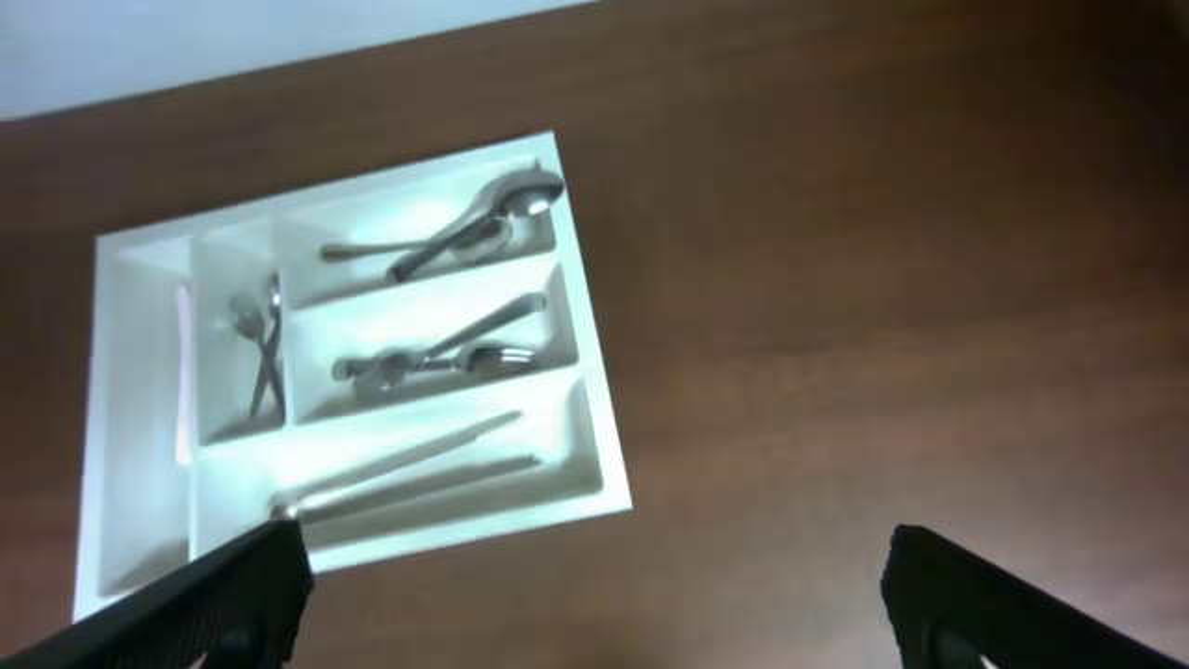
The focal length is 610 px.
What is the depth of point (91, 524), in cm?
47.6
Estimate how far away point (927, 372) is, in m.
0.50
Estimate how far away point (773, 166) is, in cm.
57.0
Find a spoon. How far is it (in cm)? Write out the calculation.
Pixel: (522, 201)
Edge pixels: (390, 267), (561, 182)
Size in the image = √((561 - 390)² + (267 - 182)²) = 191 px
Physical size ≈ 18.3 cm
Depth = focal length × physical size / size in the image = 610 × 18.3 / 191 = 58.4 cm
